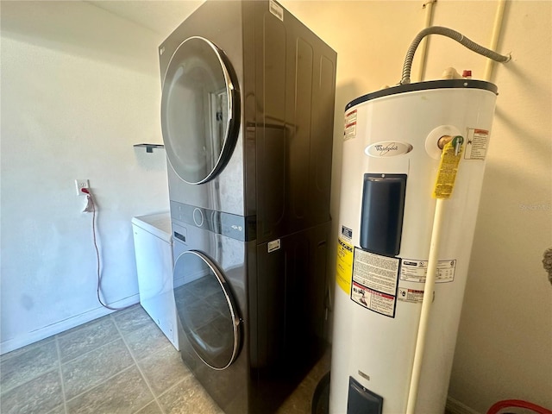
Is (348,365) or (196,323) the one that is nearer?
(348,365)

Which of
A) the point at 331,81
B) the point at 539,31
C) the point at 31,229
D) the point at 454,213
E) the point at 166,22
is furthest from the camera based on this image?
the point at 166,22

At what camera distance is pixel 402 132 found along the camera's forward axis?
59cm

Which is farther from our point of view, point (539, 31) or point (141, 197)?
point (141, 197)

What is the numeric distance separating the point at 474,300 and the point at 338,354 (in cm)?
69

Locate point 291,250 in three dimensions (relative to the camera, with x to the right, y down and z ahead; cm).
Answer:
(8, 21, 102)

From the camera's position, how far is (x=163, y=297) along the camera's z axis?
1485 mm

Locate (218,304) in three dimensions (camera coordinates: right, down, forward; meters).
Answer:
(-0.25, 0.42, 0.93)

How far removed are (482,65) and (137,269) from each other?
97.7 inches

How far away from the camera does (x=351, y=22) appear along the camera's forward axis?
1204 millimetres

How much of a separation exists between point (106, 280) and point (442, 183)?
93.5 inches

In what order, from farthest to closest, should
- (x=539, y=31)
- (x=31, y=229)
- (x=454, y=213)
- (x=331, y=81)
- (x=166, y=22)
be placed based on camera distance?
1. (x=166, y=22)
2. (x=31, y=229)
3. (x=331, y=81)
4. (x=539, y=31)
5. (x=454, y=213)

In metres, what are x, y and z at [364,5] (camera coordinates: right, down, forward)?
(0.47, -1.07, 1.15)

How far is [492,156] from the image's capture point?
0.88m

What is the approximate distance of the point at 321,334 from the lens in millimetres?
1407

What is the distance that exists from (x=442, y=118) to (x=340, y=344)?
2.75 feet

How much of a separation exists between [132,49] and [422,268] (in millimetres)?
2502

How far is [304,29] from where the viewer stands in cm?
94

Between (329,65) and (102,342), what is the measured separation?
2356 mm

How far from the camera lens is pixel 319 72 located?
1.05m

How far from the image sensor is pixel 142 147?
1.92 m

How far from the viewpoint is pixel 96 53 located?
1.63 meters

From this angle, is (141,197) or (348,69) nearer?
(348,69)
